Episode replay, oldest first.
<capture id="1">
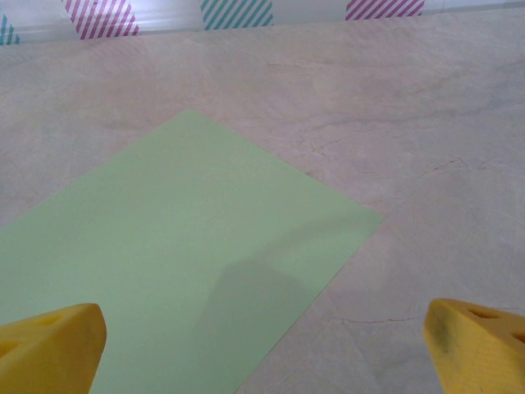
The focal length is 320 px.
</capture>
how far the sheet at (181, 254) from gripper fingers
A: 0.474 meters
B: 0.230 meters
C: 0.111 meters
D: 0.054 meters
C
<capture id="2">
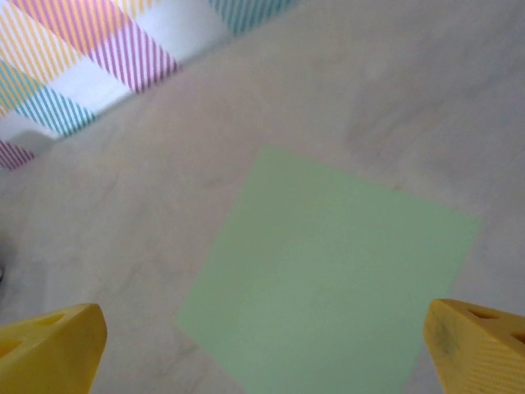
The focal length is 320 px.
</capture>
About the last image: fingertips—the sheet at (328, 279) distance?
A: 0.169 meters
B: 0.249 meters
A
